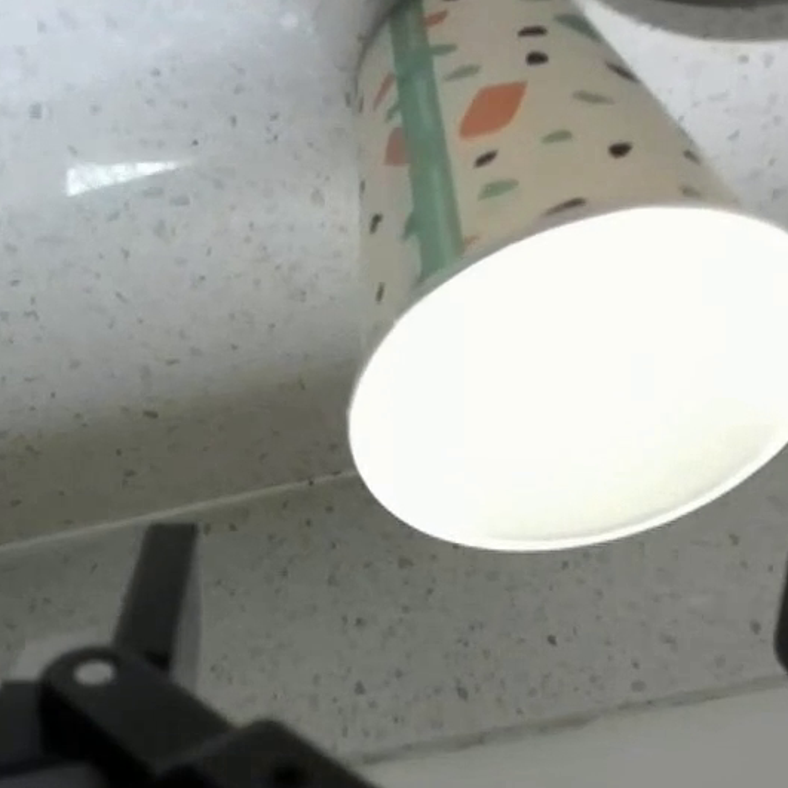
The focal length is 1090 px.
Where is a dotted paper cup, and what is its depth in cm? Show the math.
Location: (607, 319)
Endpoints: (353, 455), (685, 134)
Size in the image = √((685 − 353)² + (455 − 134)²) = 462 px
True size ≈ 8.2 cm
Distance from the camera = focal length × true size / size in the image = 1090 × 8.2 / 462 = 19.3 cm
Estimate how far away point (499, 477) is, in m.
0.218
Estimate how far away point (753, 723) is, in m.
0.296
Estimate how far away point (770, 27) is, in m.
0.274
